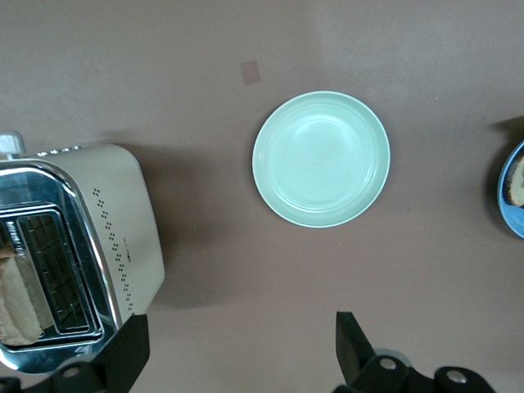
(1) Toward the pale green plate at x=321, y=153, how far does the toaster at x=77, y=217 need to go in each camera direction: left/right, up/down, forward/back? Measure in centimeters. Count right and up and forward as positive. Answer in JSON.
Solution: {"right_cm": 27.1, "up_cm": 8.7, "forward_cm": 15.8}
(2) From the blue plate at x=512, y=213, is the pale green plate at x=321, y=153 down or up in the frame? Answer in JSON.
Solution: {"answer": "up"}
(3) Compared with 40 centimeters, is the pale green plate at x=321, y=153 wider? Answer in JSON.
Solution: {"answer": false}
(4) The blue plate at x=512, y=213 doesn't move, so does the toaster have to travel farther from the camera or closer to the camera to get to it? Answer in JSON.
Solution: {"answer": "farther"}
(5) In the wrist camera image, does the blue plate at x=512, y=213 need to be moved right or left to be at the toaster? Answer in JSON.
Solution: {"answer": "left"}
